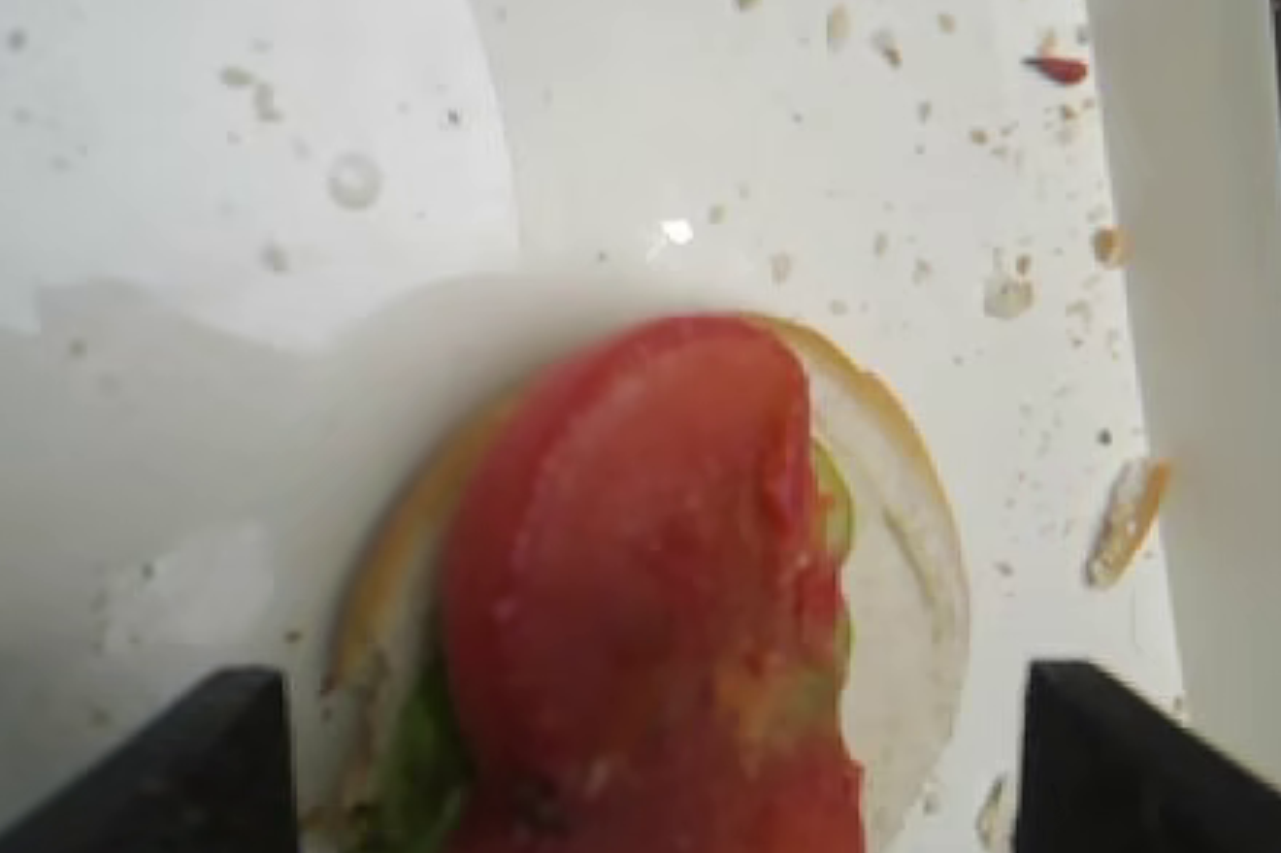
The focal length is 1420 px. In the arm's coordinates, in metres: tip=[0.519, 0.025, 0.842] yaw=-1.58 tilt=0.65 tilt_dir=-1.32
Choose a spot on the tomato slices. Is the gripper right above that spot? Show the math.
Tomato slices: at (647, 682)
Where the gripper would land: (514, 681)
Gap right in the image: about 0.016 m
Gap up in the image: about -0.004 m
Image right, in the arm's axes = (cos(yaw), sin(yaw)) = (cos(-1.58), sin(-1.58)) = (-0.009, -1.000)
Image up, in the arm's axes = (-sin(yaw), cos(yaw)) = (1.000, -0.009)
Move = gap right * image right + gap up * image up = 0.016 * (-0.009, -1.000) + (-0.004) * (1.000, -0.009) = (-0.004, -0.016) m
Target = tip + move = (0.519, 0.025) + (-0.004, -0.016) = (0.515, 0.009) m
Distance to move = sqrt((-0.004)^2 + (-0.016)^2) = 0.016 m
Lined up (within 0.02 m)? 0.016 < 0.02, so yes
